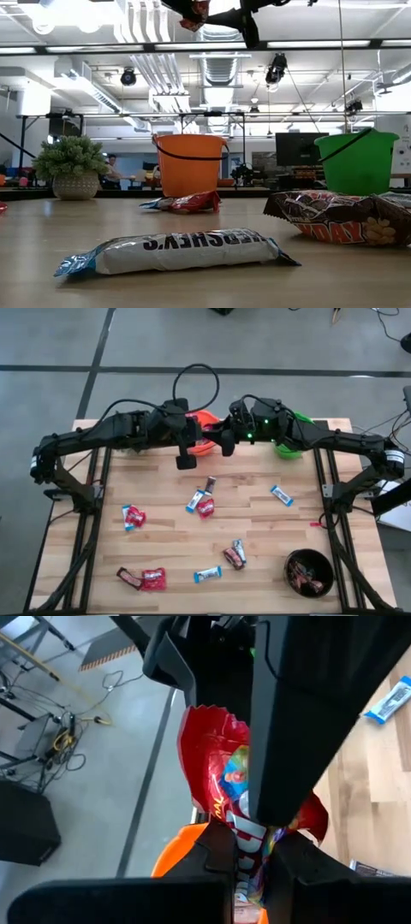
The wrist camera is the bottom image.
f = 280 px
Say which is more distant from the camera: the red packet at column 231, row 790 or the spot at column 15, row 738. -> The spot at column 15, row 738.
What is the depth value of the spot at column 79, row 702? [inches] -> 117.4 in.
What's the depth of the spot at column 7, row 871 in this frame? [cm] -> 231.2 cm.
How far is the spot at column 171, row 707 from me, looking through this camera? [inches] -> 84.9 in.
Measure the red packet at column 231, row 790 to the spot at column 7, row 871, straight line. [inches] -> 112.7 in.
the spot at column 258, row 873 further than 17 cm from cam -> No.
